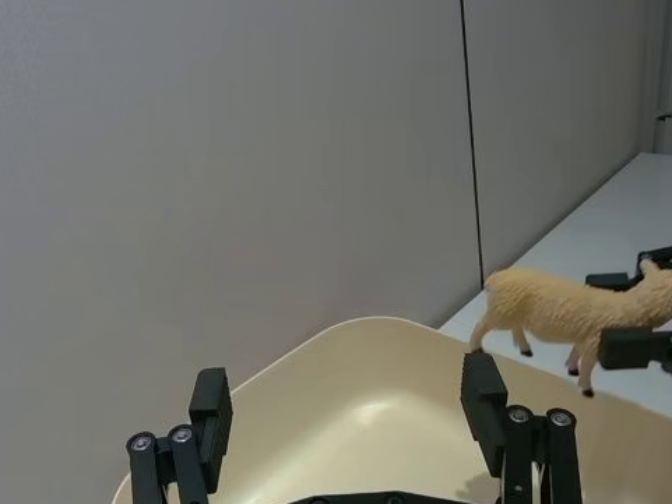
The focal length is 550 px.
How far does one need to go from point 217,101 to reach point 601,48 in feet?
1.952

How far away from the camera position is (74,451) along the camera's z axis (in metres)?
0.283

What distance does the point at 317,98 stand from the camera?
14.73 inches

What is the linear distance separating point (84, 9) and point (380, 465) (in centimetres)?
32.8

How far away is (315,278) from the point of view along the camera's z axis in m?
0.398

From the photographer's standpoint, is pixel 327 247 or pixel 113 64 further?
pixel 327 247

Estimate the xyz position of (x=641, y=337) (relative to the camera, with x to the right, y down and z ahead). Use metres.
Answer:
(0.124, 0.035, 0.225)

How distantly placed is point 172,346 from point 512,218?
0.436 metres

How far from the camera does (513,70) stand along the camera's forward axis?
0.570 metres

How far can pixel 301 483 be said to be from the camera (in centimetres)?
36.8

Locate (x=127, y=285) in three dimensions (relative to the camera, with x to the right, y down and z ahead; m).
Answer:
(-0.112, 0.018, 0.291)

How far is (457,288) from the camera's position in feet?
1.857

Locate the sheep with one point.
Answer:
(569,309)

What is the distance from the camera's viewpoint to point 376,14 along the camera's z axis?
0.414 meters

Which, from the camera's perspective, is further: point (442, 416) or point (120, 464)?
point (442, 416)

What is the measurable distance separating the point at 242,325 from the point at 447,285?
260mm

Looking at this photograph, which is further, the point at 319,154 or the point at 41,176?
the point at 319,154

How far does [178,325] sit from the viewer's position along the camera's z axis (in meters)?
0.316
